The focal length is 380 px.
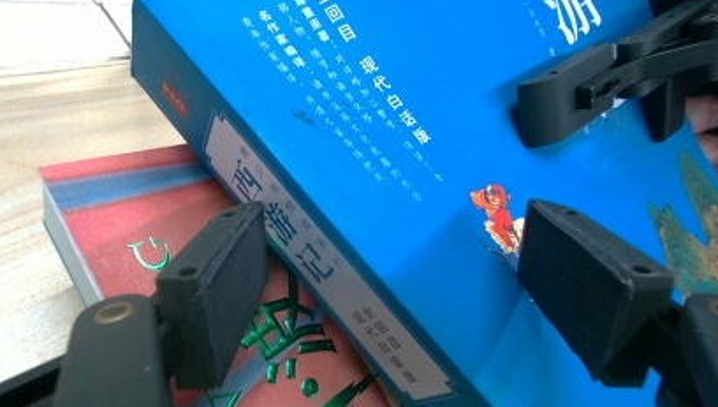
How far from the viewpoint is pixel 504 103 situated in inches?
5.27

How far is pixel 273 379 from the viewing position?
0.341 feet

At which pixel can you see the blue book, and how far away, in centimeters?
(405, 166), 9.4 centimeters

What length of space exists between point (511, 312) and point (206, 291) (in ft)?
0.226

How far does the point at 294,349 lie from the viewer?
11.1cm

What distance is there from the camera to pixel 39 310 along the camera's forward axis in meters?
0.130

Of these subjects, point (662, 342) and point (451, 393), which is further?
point (451, 393)

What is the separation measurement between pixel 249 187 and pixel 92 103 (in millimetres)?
137

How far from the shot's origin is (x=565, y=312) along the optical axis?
0.258 feet

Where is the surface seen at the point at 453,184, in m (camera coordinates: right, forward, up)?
(0.024, 0.098, 0.005)

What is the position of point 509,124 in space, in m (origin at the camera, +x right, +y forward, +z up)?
(0.052, 0.132, 0.027)

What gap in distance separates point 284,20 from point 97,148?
0.119 meters

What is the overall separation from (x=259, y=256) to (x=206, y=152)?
30 mm

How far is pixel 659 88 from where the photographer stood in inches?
6.39

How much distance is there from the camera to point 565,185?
0.130 meters

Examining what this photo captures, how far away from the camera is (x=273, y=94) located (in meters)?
0.085

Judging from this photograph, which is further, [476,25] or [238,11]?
[476,25]

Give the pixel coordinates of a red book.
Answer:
(125, 208)

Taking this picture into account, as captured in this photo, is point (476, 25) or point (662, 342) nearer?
point (662, 342)
